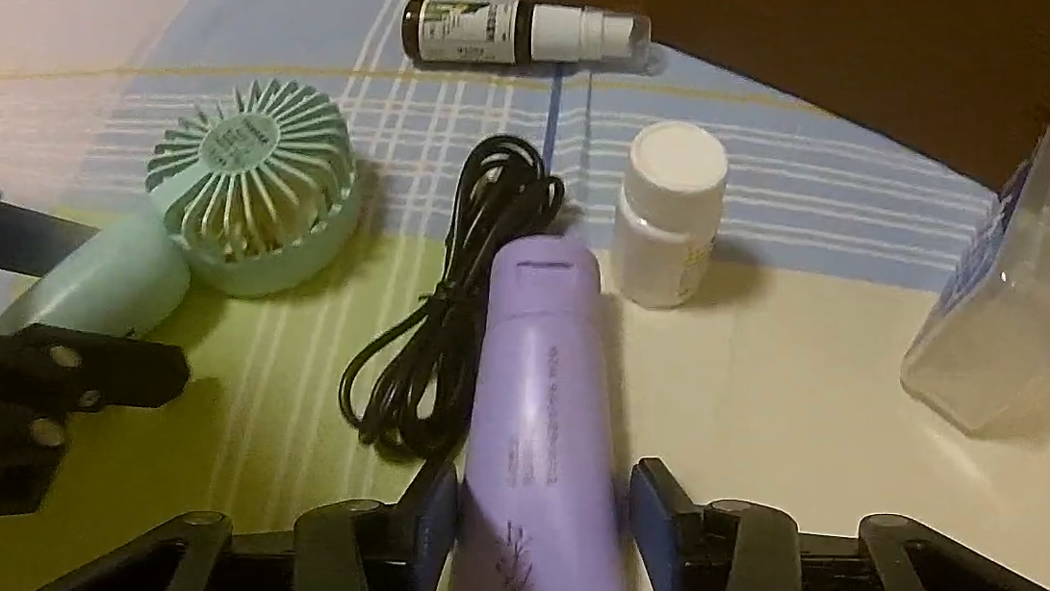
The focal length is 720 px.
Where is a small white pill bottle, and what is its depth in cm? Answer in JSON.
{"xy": [678, 165], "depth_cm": 16.5}
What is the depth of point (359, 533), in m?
0.10
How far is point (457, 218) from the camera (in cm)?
19.6
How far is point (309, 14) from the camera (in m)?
0.28
